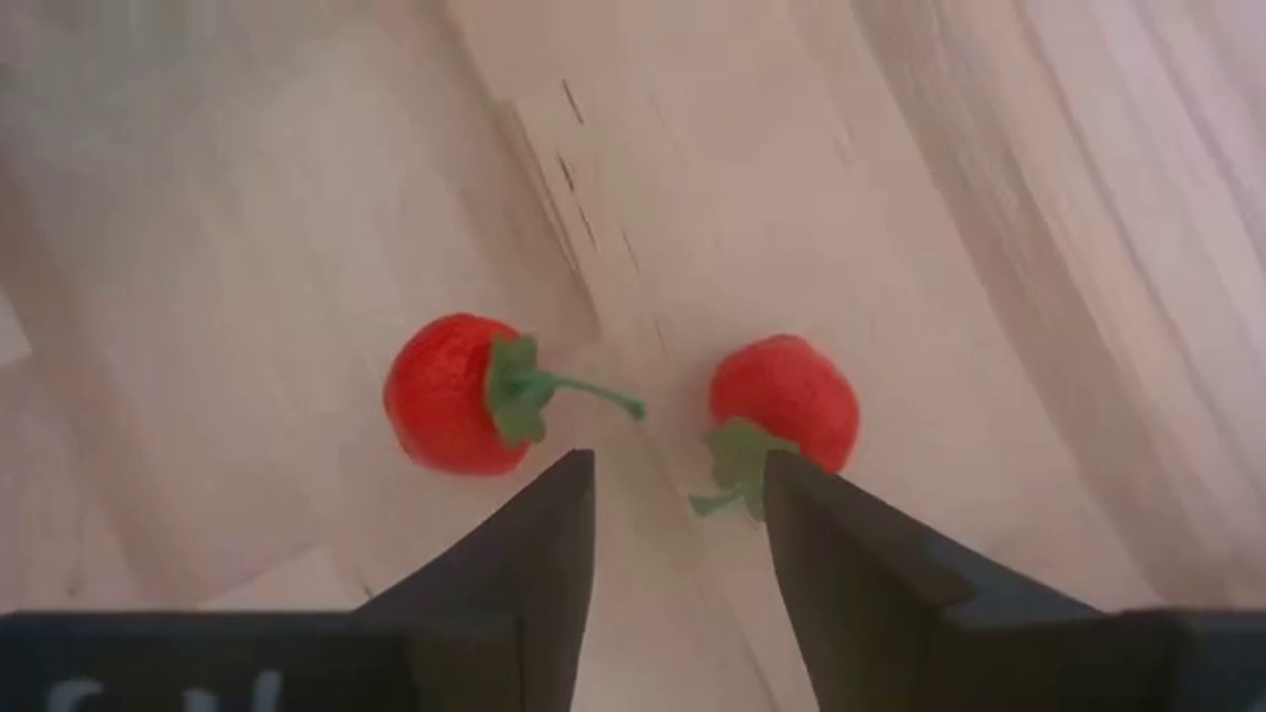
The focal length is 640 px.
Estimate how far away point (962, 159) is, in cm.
19.7
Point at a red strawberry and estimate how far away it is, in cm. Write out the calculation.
Location: (467, 392)
Endpoints: (467, 474), (535, 360)
Size in pixels = √((535 - 467)² + (474 - 360)²) = 133 px
Actual size ≈ 3.1 cm
Distance from the camera = focal length · actual size / size in pixels = 640 · 3.1 / 133 = 14.9 cm
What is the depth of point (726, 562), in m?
0.182
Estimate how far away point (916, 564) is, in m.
0.065
